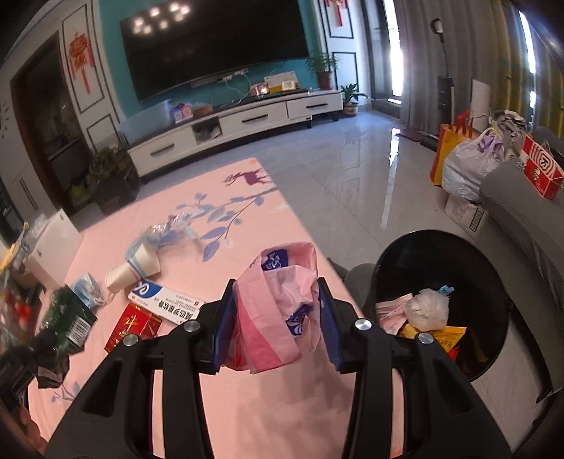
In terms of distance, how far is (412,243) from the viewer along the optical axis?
0.907ft

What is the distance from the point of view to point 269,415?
0.499 feet

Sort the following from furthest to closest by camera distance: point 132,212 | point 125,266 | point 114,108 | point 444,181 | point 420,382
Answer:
point 114,108, point 444,181, point 132,212, point 125,266, point 420,382

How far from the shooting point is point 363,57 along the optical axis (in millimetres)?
1844

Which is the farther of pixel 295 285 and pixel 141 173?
pixel 141 173

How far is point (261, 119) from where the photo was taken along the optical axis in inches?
68.42

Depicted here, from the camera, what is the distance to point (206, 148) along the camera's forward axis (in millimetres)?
1731

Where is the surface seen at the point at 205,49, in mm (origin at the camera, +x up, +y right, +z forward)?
(1596, -662, 1353)

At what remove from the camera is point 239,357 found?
0.089 metres

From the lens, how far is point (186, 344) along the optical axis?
0.062 metres

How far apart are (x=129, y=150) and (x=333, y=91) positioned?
6.568 feet

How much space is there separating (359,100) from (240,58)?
1455 mm

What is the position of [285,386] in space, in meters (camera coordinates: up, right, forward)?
(-0.155, 0.006, 0.174)

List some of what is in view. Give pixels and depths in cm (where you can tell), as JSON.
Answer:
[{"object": "black bin", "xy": [494, 282]}, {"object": "pink wrapper", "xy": [279, 311], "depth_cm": 9.0}, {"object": "pink mat", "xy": [247, 406], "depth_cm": 16.1}]

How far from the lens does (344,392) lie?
6.26 inches

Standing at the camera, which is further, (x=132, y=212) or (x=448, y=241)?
(x=132, y=212)

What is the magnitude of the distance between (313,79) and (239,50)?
840mm

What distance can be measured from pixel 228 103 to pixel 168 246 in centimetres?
179.9
